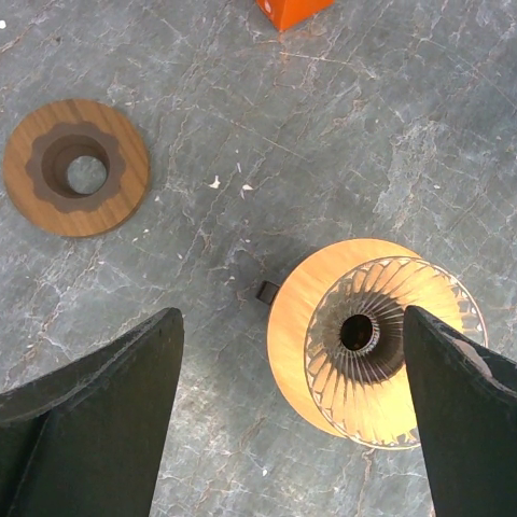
the round wooden collar located at 75,128 horizontal side vs hand: left
